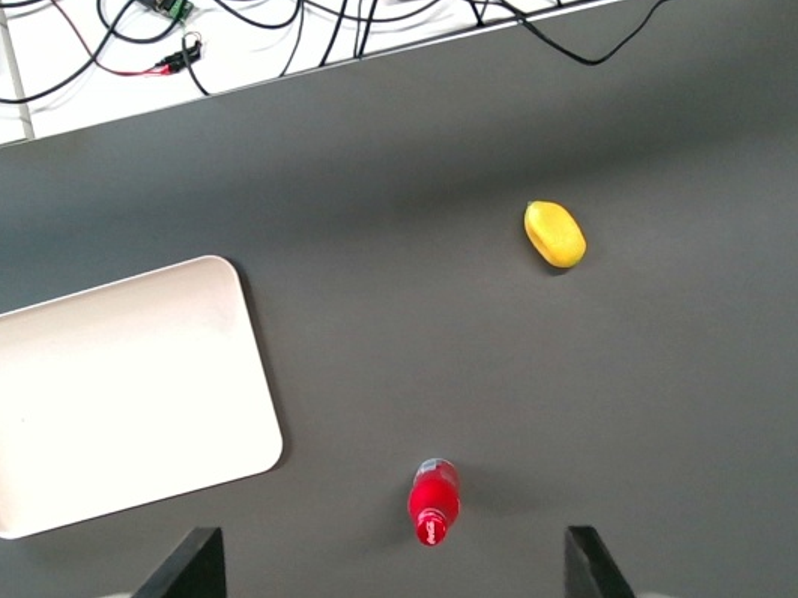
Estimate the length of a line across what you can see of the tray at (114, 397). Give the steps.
Real span ≈ 26.2 cm
Opposite edges: (82, 292), (139, 504)
Span in the image = √((139 - 82)² + (504 - 292)²) = 220 px
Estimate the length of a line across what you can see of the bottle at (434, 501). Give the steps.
Real span ≈ 4.9 cm
Opposite edges: (409, 501), (459, 501)
Span in the image = 459 - 409 = 50 px
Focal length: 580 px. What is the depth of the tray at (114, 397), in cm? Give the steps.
Depth = focal length · real span / span in the image = 580 · 26.2 / 220 = 69.1 cm
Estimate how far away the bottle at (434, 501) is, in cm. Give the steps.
Depth = focal length · real span / span in the image = 580 · 4.9 / 50 = 56.8 cm
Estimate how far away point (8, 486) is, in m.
0.68
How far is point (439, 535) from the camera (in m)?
0.51
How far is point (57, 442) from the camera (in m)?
0.69
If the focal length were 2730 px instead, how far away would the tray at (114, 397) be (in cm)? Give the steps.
Depth = focal length · real span / span in the image = 2730 · 26.2 / 220 = 325.1 cm
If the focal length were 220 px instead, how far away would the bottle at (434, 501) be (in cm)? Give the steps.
Depth = focal length · real span / span in the image = 220 · 4.9 / 50 = 21.6 cm
